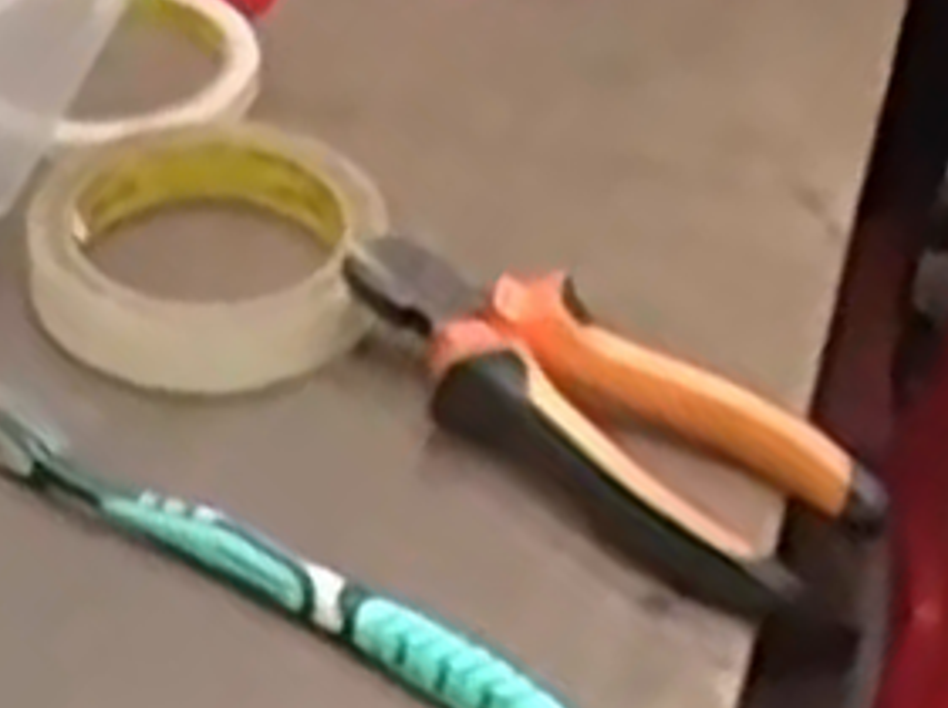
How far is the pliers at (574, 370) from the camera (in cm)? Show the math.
Edges: (372, 236), (866, 527)
True span across the view ≈ 14.6 cm
Span in pixels = √((866 − 372)² + (527 − 236)²) = 573 px
Focal length ≈ 2490 px
Distance from the camera = focal length × true span / span in pixels = 2490 × 14.6 / 573 = 63.4 cm
